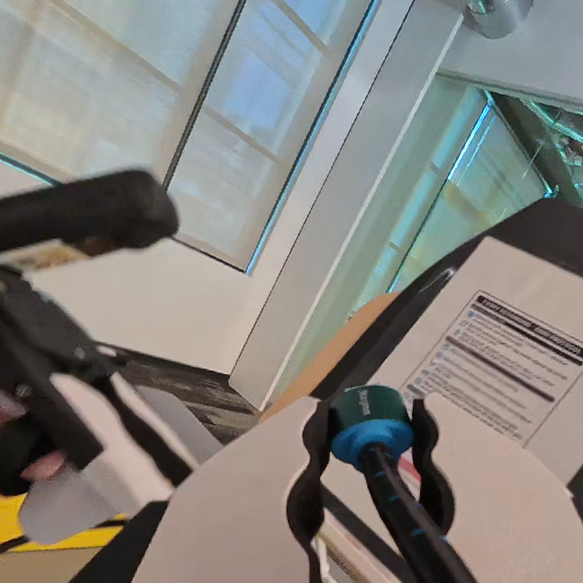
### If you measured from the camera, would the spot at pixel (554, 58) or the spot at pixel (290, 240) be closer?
The spot at pixel (554, 58)

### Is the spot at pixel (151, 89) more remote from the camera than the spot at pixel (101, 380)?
Yes

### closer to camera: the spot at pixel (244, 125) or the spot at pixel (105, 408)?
The spot at pixel (105, 408)

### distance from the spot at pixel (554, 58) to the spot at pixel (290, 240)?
1.8m

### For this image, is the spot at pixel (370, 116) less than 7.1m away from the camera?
Yes

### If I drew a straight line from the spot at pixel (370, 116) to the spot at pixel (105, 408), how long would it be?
3.8m

